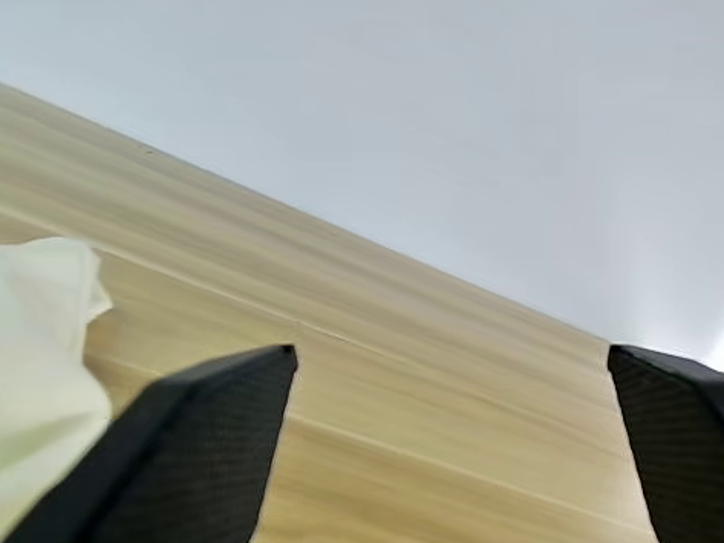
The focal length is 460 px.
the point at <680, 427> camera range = 65 millimetres.
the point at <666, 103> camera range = 543 millimetres.
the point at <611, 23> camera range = 516 millimetres.
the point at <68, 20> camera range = 515 millimetres.
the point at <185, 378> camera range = 70 millimetres.
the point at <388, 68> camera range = 535 millimetres.
